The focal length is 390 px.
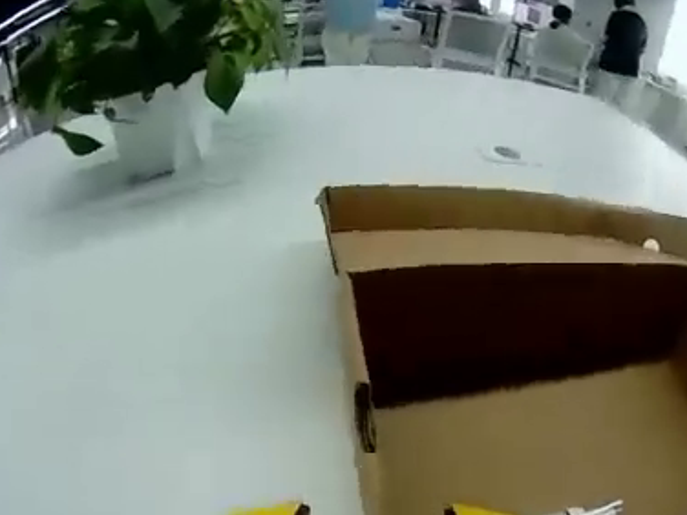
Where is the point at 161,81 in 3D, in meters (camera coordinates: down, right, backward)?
(-0.211, -0.209, -0.377)

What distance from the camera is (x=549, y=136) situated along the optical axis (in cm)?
61.8

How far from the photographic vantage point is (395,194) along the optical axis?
335mm

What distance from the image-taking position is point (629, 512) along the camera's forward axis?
0.489 feet

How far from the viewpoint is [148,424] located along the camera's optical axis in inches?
8.46

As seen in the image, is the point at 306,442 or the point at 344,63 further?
the point at 344,63

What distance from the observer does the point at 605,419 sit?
0.203 m

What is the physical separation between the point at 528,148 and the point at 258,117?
0.447 m

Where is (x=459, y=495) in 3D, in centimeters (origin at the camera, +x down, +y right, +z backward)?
(12.9, 6.3, -17.4)

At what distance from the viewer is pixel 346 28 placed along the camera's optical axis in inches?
92.34

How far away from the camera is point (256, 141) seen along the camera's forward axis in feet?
1.776

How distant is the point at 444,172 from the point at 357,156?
0.114m

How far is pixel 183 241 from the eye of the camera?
0.362 metres

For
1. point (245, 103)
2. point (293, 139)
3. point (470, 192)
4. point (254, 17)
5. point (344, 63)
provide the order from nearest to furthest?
point (470, 192) → point (254, 17) → point (293, 139) → point (245, 103) → point (344, 63)

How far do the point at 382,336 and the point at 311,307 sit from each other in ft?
0.304

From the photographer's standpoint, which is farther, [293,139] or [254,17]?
[293,139]

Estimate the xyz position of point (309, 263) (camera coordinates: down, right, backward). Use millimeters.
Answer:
(5, -29, -330)

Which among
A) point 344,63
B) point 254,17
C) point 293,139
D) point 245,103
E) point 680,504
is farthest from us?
point 344,63

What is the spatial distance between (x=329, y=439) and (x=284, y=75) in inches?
34.83

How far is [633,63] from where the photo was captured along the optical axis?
227.7 centimetres

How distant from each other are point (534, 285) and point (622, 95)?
372.8 centimetres

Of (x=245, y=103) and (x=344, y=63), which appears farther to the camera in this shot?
(x=344, y=63)

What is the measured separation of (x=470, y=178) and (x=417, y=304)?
30.8 centimetres
